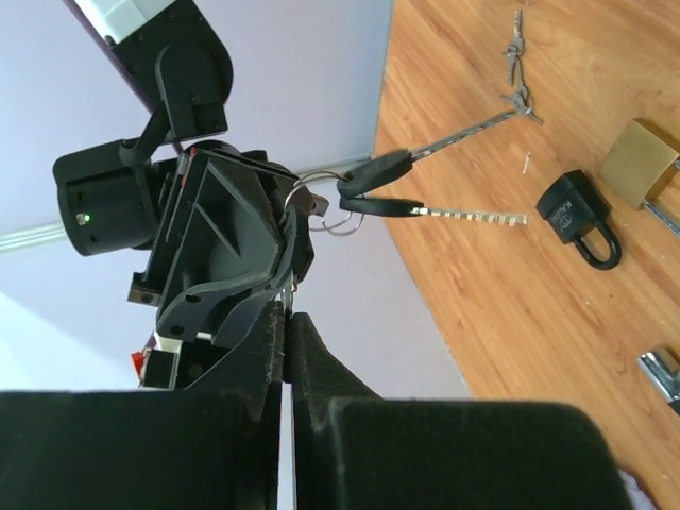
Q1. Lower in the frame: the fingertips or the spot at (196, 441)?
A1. the spot at (196, 441)

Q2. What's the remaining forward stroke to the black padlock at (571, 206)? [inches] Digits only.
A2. 8.8

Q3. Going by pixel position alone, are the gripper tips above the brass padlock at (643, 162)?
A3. no

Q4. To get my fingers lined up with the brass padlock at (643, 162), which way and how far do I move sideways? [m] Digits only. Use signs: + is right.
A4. 0.261

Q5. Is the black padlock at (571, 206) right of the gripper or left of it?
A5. right

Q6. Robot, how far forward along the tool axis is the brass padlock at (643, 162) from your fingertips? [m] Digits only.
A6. 0.199

